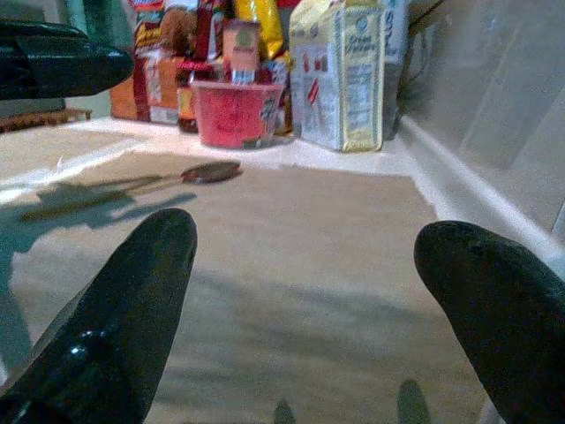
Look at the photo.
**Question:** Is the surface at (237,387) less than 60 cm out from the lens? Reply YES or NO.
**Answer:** YES.

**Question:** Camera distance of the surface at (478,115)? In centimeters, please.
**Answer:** 28.3 cm.

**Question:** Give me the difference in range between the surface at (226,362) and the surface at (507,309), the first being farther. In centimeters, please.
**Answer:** 14.9 cm.

